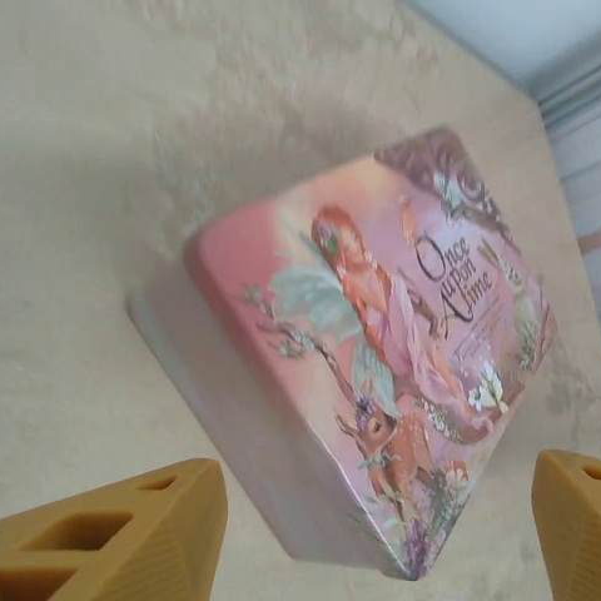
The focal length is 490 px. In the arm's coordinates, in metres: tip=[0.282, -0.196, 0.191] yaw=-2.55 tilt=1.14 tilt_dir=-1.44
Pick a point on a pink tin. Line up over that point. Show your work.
Pink tin: at (352, 328)
Spot straight below the gripper: (88, 517)
Offset right in the image ≈ 0.069 m
Offset up in the image ≈ 0.080 m
Image right, in the arm's axes = (cos(yaw), sin(yaw)) = (cos(-2.55), sin(-2.55)) = (-0.830, -0.558)
Image up, in the arm's axes = (-sin(yaw), cos(yaw)) = (0.558, -0.830)
Move = offset right * image right + offset up * image up = 0.069 * (-0.830, -0.558) + 0.080 * (0.558, -0.830) = (-0.013, -0.105) m
Goal = tip + move = (0.282, -0.196) + (-0.013, -0.105) = (0.269, -0.301) m
Distance to move = sqrt((-0.013)^2 + (-0.105)^2) = 0.106 m
Lined up already (within 0.02 m)? 0.106 >= 0.02, so no
